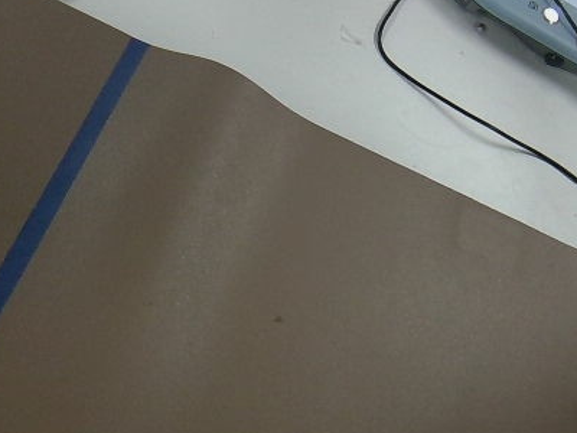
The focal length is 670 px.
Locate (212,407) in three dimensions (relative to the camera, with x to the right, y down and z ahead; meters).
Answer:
(-0.034, 0.086, 0.297)

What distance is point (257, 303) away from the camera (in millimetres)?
324

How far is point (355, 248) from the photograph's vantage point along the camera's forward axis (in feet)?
1.160

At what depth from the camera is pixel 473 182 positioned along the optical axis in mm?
532

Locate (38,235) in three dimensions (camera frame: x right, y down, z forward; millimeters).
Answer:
(-113, 9, 306)

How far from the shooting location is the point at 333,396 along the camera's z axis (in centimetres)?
31.6

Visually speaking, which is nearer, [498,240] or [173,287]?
[173,287]

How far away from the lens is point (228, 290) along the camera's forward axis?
322 millimetres

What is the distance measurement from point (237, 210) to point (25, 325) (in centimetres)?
11.4

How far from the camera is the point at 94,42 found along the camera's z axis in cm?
35.7

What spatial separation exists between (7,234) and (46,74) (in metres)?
0.088

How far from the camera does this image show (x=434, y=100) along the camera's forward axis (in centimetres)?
55.5

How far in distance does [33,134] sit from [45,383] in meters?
0.119

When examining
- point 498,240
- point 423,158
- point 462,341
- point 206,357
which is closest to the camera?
point 206,357

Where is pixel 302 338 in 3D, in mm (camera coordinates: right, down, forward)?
(7, 59, 323)

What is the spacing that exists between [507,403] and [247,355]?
0.140 m

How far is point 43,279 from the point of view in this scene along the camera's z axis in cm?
29.8

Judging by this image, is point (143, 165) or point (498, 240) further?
point (498, 240)

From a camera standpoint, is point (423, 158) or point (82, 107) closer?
point (82, 107)

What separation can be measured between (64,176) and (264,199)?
0.098 meters

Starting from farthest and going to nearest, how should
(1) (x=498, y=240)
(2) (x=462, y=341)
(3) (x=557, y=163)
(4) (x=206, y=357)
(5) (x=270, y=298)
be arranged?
(3) (x=557, y=163)
(1) (x=498, y=240)
(2) (x=462, y=341)
(5) (x=270, y=298)
(4) (x=206, y=357)

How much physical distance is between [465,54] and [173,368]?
41.1 centimetres

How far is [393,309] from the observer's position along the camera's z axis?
34.5 cm
